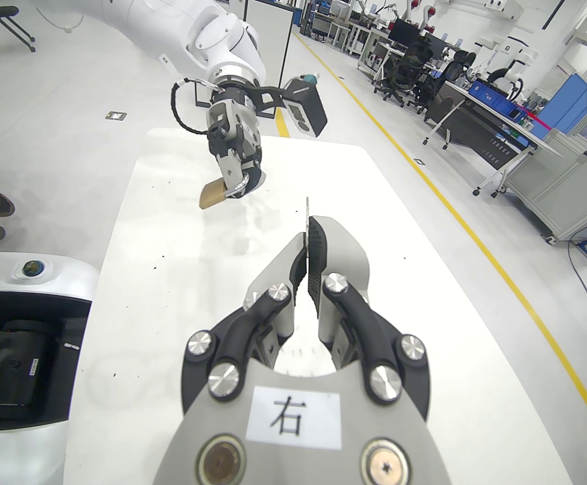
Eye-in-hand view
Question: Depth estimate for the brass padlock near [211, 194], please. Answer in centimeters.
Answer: Roughly 26.3 cm from the viewpoint.

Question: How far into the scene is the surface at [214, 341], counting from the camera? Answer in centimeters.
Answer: Looks like 6.9 cm.

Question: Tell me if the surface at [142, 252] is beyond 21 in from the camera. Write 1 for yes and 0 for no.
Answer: 0

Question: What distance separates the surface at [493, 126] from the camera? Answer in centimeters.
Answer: Roughly 233.4 cm.

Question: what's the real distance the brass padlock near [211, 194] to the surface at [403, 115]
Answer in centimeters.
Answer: About 437.8 cm apart.

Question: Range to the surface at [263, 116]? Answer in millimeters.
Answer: The surface at [263, 116] sits about 2282 mm away.

